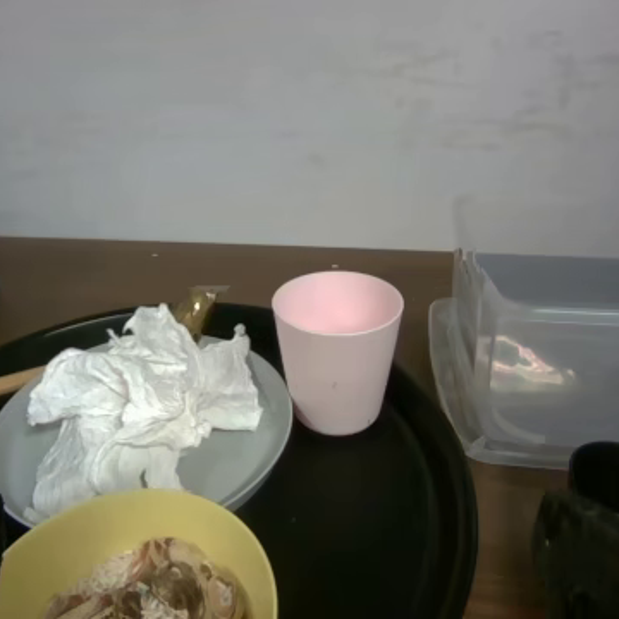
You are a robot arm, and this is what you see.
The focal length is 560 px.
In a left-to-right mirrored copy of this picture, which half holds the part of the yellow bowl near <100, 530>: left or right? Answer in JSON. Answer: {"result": "right"}
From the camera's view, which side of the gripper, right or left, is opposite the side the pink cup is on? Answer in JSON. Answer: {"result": "left"}
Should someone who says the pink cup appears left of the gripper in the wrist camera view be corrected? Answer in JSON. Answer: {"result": "yes"}
